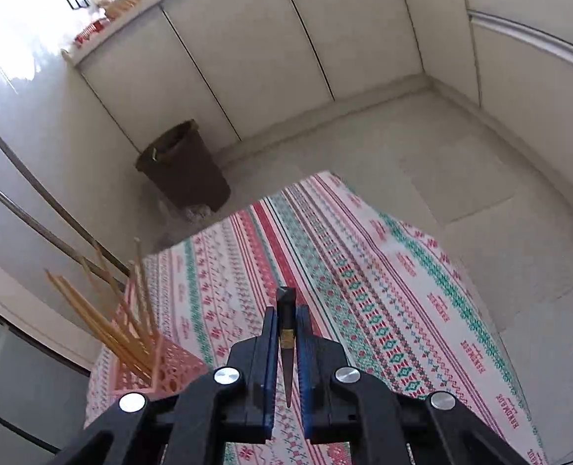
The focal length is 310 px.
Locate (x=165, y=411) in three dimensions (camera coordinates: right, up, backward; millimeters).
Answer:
(-34, -49, -69)

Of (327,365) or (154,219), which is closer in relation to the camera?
(327,365)

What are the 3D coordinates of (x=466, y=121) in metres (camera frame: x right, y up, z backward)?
(0.617, 0.389, -0.870)

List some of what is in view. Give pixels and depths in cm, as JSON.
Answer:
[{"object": "basket", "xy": [155, 366], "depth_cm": 27.1}]

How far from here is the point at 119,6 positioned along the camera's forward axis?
2.562ft

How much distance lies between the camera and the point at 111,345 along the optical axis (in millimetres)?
297

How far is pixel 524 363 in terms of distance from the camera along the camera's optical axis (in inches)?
15.31

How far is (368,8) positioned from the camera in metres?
0.835

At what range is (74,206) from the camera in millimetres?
714

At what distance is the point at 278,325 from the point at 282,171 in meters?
1.000

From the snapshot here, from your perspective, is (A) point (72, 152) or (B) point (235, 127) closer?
(A) point (72, 152)

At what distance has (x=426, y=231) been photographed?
2.213ft

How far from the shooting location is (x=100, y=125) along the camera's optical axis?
3.038 feet

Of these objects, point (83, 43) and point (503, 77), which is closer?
point (503, 77)

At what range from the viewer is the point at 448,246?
622mm

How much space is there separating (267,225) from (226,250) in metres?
0.079

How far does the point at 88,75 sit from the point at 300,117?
862mm

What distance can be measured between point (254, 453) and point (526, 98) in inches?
34.38
